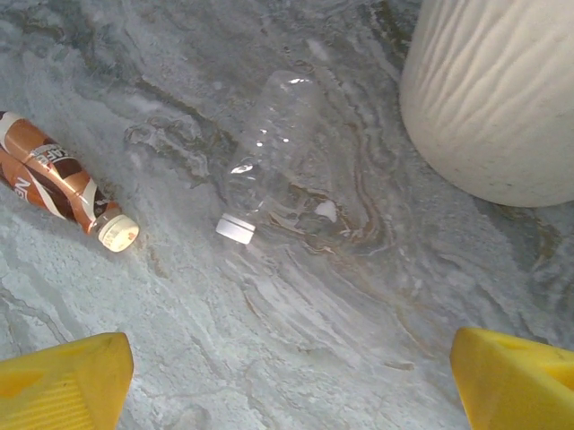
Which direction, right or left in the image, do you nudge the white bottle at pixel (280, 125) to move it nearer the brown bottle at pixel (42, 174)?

Left

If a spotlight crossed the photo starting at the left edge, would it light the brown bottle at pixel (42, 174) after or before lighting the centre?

Before

